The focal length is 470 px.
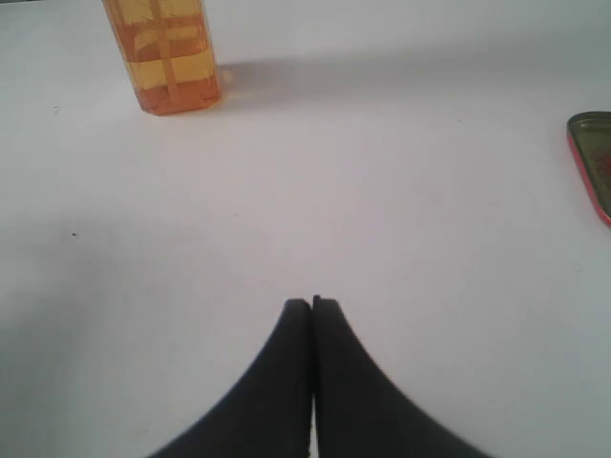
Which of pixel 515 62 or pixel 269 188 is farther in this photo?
pixel 515 62

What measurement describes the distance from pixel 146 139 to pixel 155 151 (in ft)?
0.065

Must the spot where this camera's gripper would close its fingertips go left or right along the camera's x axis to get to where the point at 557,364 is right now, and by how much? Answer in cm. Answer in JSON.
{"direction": "right", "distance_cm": 12.5}

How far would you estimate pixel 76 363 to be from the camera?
0.254 m

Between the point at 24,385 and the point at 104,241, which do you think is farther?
the point at 104,241

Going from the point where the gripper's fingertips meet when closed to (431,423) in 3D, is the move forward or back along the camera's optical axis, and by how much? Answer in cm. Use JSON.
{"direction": "back", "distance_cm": 5.1}

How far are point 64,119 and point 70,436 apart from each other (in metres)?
0.299

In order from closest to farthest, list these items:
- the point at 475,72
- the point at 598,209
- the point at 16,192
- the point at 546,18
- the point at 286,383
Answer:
1. the point at 286,383
2. the point at 598,209
3. the point at 16,192
4. the point at 475,72
5. the point at 546,18

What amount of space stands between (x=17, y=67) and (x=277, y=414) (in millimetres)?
570

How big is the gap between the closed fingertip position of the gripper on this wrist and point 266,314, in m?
0.154

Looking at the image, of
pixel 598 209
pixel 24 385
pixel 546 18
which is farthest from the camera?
pixel 546 18

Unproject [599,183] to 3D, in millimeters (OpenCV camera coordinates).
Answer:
(204, -17, 328)

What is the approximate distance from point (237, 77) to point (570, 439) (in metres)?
0.401

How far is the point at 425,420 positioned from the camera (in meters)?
0.069

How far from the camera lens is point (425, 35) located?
20.68 inches

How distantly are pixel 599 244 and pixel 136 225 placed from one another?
0.987ft

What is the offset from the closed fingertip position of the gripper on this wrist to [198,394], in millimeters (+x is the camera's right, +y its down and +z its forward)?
(-55, 62, 118)

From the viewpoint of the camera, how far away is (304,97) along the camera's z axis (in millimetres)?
444

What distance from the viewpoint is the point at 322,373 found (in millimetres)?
85

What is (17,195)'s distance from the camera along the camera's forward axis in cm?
35.6

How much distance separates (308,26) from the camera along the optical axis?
55.9cm

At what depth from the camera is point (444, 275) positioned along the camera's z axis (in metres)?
0.282

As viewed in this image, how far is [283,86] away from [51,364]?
31.2 cm

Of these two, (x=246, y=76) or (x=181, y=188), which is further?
(x=246, y=76)

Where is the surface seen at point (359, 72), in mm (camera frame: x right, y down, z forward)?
(56, -136, 474)

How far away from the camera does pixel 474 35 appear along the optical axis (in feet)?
1.706

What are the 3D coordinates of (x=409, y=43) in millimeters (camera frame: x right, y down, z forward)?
(114, -179, 514)
